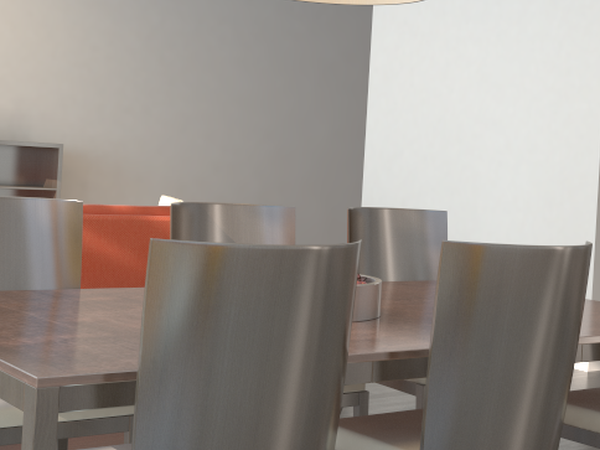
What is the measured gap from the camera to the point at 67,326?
8.46 ft

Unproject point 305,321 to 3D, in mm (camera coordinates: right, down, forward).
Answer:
(12, 178, 2053)

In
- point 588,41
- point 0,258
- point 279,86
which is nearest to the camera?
point 0,258

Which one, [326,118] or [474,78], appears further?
[326,118]

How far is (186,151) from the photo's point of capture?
36.9ft

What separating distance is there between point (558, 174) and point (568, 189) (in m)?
0.12

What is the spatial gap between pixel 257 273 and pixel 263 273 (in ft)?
0.04

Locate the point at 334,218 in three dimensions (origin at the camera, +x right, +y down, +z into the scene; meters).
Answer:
(0.39, -0.07, 12.35)

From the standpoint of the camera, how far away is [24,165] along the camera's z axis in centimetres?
1016

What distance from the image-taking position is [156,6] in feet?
35.8

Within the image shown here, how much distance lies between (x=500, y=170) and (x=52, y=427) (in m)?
5.29

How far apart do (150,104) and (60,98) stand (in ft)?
3.05

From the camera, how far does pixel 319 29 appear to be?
12040mm

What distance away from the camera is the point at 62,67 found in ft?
34.3

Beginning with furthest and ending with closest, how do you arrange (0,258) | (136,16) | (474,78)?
(136,16) → (474,78) → (0,258)

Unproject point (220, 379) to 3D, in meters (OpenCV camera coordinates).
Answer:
(-0.14, 0.28, 2.01)

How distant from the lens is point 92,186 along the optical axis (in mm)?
10710

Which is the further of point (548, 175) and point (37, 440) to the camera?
point (548, 175)

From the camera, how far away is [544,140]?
21.8ft

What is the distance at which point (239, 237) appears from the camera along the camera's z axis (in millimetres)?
3771

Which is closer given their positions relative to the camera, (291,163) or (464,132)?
(464,132)

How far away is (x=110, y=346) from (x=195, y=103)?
9.06m

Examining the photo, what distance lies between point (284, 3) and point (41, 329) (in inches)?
378
